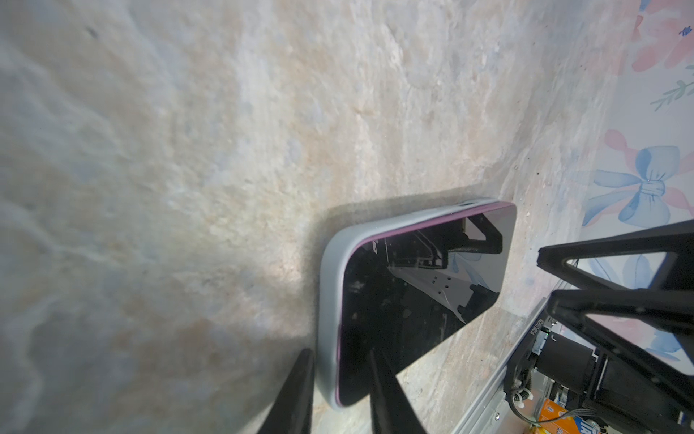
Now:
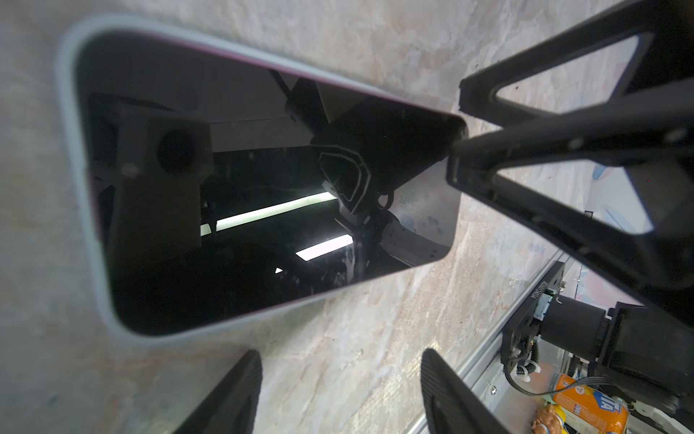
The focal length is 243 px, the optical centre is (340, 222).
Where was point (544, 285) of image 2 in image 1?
[540, 323]
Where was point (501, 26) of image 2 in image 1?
[533, 134]
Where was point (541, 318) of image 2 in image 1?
[538, 353]
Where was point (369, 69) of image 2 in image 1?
[455, 189]
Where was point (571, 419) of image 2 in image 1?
out of view
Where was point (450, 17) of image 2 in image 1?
[504, 139]
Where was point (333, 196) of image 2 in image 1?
moved
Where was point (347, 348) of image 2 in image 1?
[414, 389]
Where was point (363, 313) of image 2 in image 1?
[426, 360]
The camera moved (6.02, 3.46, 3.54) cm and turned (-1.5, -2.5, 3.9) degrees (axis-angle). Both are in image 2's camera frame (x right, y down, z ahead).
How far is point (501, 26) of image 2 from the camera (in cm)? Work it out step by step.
Match in image 1: (533, 134)
Lens distortion: small, but non-square pixels can throw off triangulation
Depth: about 15.9 cm
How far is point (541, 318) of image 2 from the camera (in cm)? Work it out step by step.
Match in image 1: (538, 353)
Lens distortion: small, but non-square pixels can throw off triangulation
Depth: about 31.5 cm
